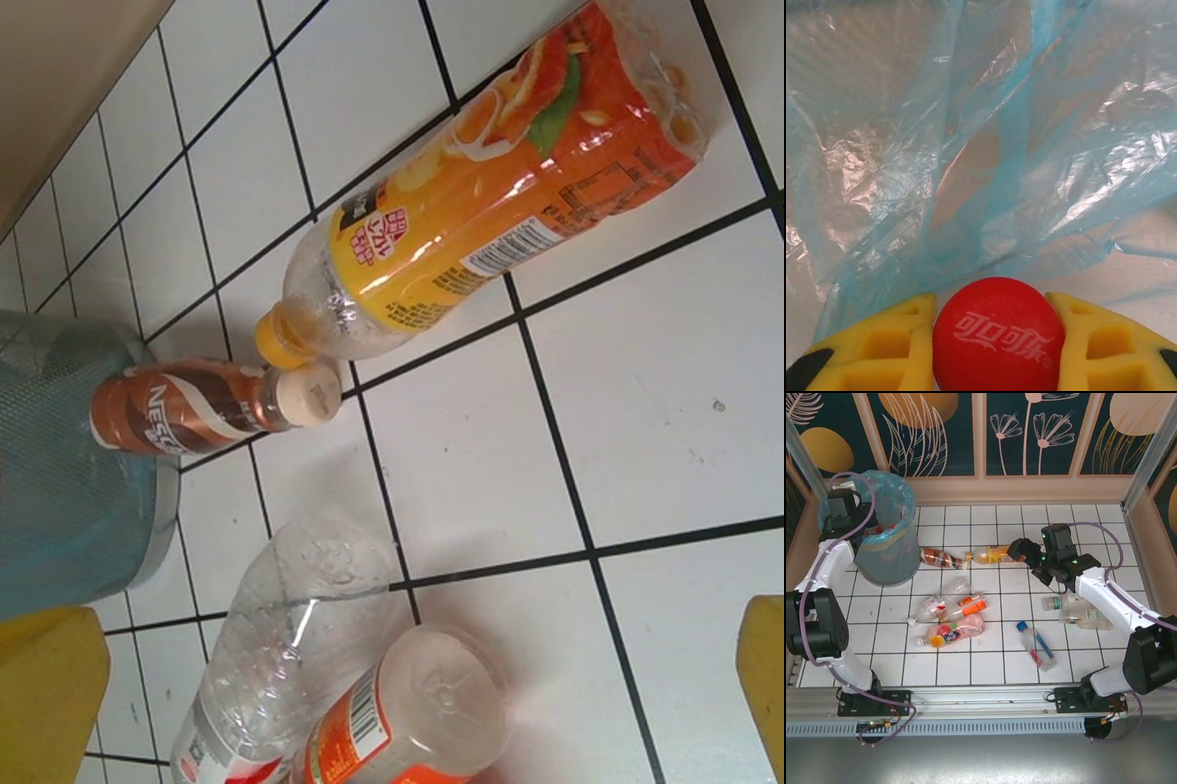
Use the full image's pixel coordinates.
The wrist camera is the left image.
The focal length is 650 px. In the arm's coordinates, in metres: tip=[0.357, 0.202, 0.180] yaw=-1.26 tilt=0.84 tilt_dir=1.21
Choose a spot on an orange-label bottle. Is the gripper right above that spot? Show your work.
Orange-label bottle: at (512, 196)
Going straight down, the gripper lands at: (742, 502)
Offset right in the picture ≈ -0.049 m
Offset up in the picture ≈ 0.101 m
Picture right, in the arm's axes = (cos(yaw), sin(yaw)) = (cos(-1.26), sin(-1.26)) = (0.306, -0.952)
Picture up, in the arm's axes = (-sin(yaw), cos(yaw)) = (0.952, 0.306)
Move = offset right * picture right + offset up * picture up = -0.049 * (0.306, -0.952) + 0.101 * (0.952, 0.306) = (0.081, 0.078) m
New position = tip + move = (0.357, 0.202) + (0.081, 0.078) = (0.438, 0.280) m
Length of the move = sqrt(0.081^2 + 0.078^2) = 0.112 m
Lined up (within 0.02 m)? 0.112 >= 0.02, so no
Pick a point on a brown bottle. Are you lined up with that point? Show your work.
Brown bottle: at (200, 409)
Going straight down, the gripper lands at: (742, 502)
Offset right in the picture ≈ -0.250 m
Offset up in the picture ≈ 0.037 m
Picture right, in the arm's axes = (cos(yaw), sin(yaw)) = (cos(-1.26), sin(-1.26)) = (0.306, -0.952)
Picture up, in the arm's axes = (-sin(yaw), cos(yaw)) = (0.952, 0.306)
Move = offset right * picture right + offset up * picture up = -0.250 * (0.306, -0.952) + 0.037 * (0.952, 0.306) = (-0.041, 0.249) m
New position = tip + move = (0.357, 0.202) + (-0.041, 0.249) = (0.316, 0.451) m
Length of the move = sqrt((-0.041)^2 + 0.249^2) = 0.252 m
Lined up (within 0.02 m)? 0.252 >= 0.02, so no
